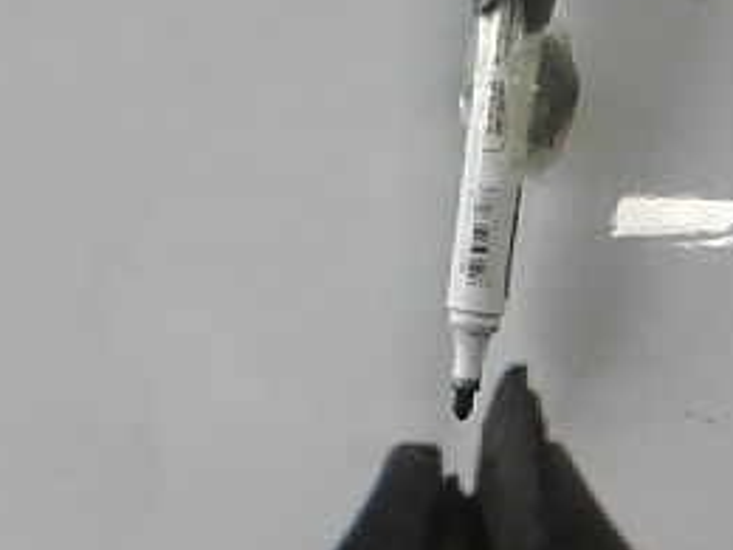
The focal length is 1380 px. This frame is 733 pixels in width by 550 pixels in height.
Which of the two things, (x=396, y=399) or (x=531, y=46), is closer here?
(x=531, y=46)

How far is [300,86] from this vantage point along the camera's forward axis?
363 millimetres

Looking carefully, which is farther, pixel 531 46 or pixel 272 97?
pixel 272 97

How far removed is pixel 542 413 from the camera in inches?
13.74

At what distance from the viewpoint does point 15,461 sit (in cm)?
36.3

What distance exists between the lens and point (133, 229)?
36.5cm

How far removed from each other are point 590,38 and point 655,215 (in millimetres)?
50

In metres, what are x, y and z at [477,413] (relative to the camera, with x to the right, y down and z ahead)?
(0.028, 0.035, 0.352)

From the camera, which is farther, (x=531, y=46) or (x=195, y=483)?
(x=195, y=483)

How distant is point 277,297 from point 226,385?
2.6 cm

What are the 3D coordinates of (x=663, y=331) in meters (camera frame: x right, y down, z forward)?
(0.076, 0.014, 0.347)

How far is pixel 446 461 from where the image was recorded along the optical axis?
0.351 m

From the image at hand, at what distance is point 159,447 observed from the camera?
0.360 m

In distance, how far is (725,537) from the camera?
0.343 m

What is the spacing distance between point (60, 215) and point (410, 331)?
9.6 centimetres

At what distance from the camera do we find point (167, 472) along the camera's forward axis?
14.14 inches

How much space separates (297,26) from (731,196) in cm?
12.2

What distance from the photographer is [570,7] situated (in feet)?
1.169

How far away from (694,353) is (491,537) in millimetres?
242

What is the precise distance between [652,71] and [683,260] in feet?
0.164

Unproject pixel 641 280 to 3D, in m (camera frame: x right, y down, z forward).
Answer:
(0.070, 0.002, 0.349)
